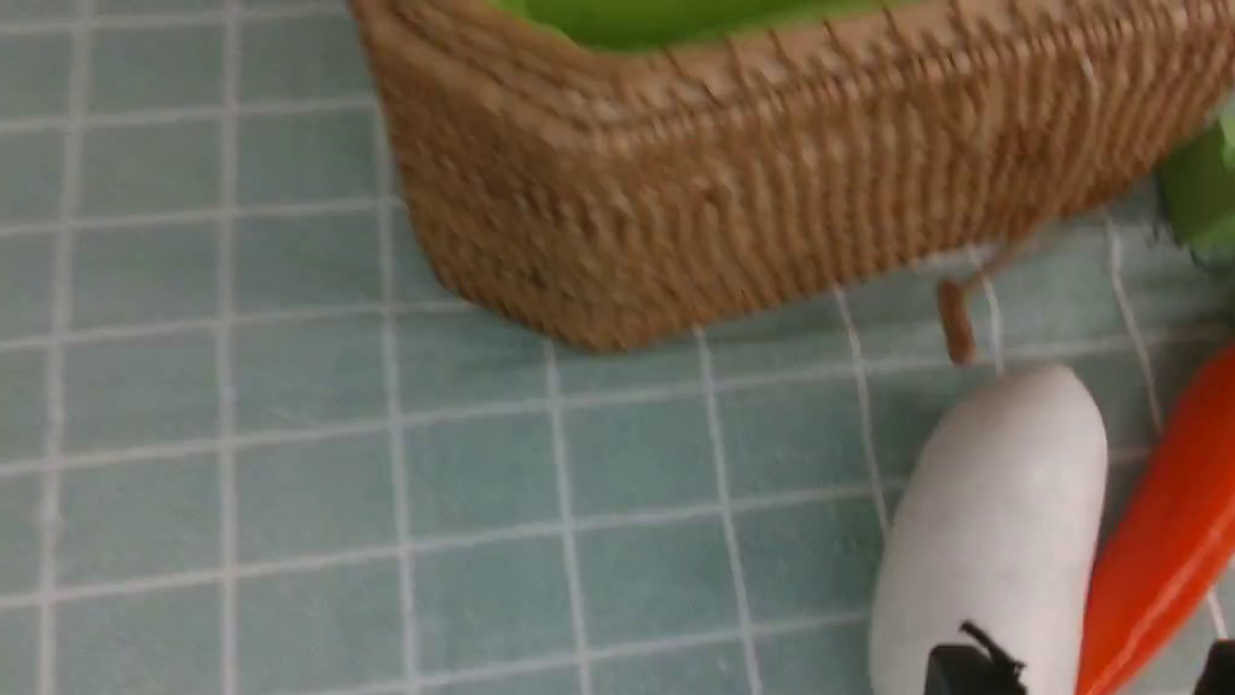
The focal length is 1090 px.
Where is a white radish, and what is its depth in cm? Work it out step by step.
Position in the image: (997, 523)
Endpoints: (885, 552), (1087, 583)
Apparent size = √((1087 − 885)² + (583 − 552)²) = 204 px
Physical size ≈ 5.2 cm
Depth = focal length × physical size / apparent size = 1090 × 5.2 / 204 = 27.8 cm
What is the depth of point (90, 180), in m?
0.34
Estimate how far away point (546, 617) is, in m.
0.31
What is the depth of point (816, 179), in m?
0.27
